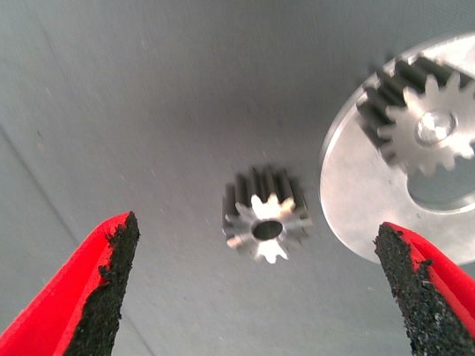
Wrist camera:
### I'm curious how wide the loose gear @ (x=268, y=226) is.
3.9 centimeters

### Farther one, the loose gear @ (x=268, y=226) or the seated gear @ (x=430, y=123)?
The loose gear

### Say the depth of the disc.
17.2 centimeters

